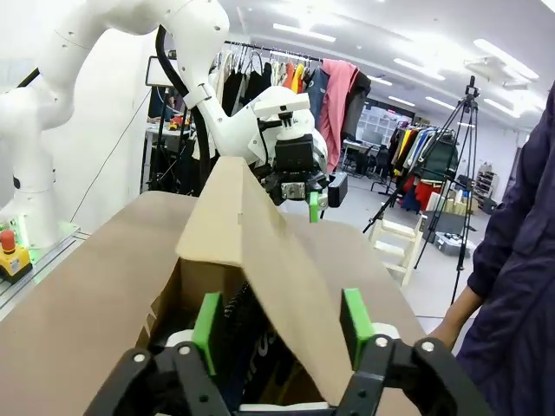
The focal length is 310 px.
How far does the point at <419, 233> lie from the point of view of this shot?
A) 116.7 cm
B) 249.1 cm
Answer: B
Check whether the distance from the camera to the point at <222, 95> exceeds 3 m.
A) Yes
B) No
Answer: B
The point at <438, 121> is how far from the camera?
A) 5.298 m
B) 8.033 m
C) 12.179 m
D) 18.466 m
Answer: A
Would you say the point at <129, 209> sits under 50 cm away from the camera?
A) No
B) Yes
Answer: A
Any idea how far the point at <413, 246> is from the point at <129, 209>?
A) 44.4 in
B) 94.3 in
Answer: B
